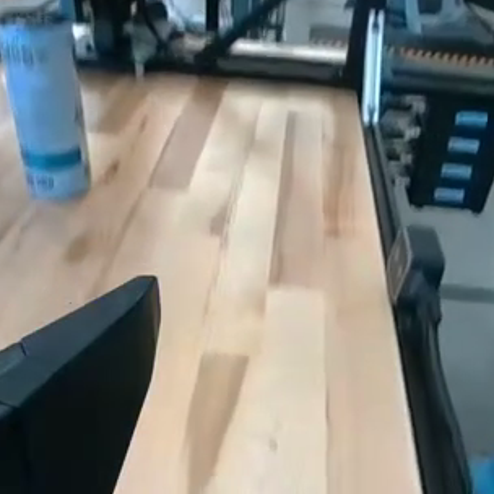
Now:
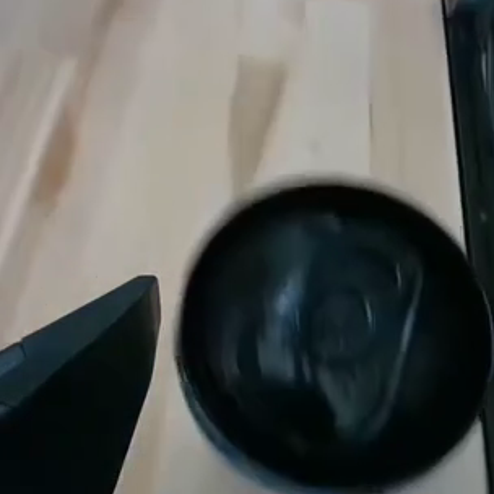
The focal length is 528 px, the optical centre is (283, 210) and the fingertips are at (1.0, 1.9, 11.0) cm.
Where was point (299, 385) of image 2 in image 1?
out of view
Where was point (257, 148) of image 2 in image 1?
[215, 450]
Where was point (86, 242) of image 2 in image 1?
out of view
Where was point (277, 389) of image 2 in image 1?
out of view
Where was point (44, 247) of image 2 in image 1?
out of view
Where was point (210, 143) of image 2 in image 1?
[168, 444]
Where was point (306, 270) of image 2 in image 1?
out of view
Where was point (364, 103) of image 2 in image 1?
[320, 391]
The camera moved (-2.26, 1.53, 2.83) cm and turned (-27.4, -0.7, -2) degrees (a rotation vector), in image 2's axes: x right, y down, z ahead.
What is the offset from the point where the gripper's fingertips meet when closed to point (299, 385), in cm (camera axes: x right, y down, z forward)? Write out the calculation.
Same point in image 1: out of view, so can't triangulate
Estimated depth ~ 11.4 cm
Right of the camera = (x - centre x) * depth / focal length = (299 - 283) * 11.4 / 528 = 0.3 cm
Down from the camera = (y - centre y) * depth / focal length = (385 - 210) * 11.4 / 528 = 3.8 cm
Offset = (right, down, depth) - fingertips = (0.3, 3.8, 11.4) - (1.0, 1.9, 11.0) = (-0.7, 1.9, 0.4) cm
If I closed now, would that point be between the fingertips? no
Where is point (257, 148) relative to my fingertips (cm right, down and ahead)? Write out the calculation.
Same point in image 1: (215, 450)
Lens distortion: small
Without the rotation = (215, 450) rotated by (27.4, 0.7, 2) degrees = (224, 181)
Parallax in x = 224 - 257 = -33 px
Pixels from centre = 224 - 283 = -59 px
Depth = (focal length * move right - pixels from centre * move ahead) / parallax = (528 * (-2.26) - (-59) * 2.83) / (-33) = (-1193.28 - (-166.97)) / (-33) = -1026.31 / (-33) = 31.1 cm
Right of the camera = (x - centre x) * depth / focal length = (257 - 283) * 31.1 / 528 = -1.5 cm
Down from the camera = (y - centre y) * depth / focal length = (148 - 210) * 31.1 / 528 = -3.7 cm
Offset = (right, down, depth) - fingertips = (-1.5, -3.7, 31.1) - (1.0, 1.9, 11.0) = (-2.5, -5.6, 20.1) cm
If I closed now, would that point be between the fingertips? no
